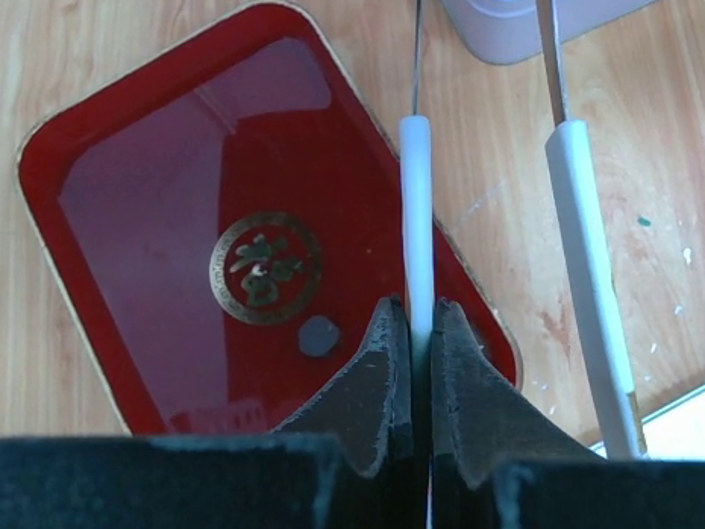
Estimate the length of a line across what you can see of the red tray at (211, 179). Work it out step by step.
Actual span ≈ 17.0 cm
Edges: (77, 320), (388, 143)
Span in pixels = sqrt((388 - 77)^2 + (320 - 143)^2) = 358 px
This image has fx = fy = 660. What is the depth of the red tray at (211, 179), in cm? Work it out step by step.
Depth = focal length * actual span / span in pixels = 660 * 17.0 / 358 = 31.3 cm
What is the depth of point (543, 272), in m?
0.310
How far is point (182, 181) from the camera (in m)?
0.331
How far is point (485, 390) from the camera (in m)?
0.094
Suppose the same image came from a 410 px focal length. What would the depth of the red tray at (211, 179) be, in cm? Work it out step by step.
Depth = focal length * actual span / span in pixels = 410 * 17.0 / 358 = 19.5 cm
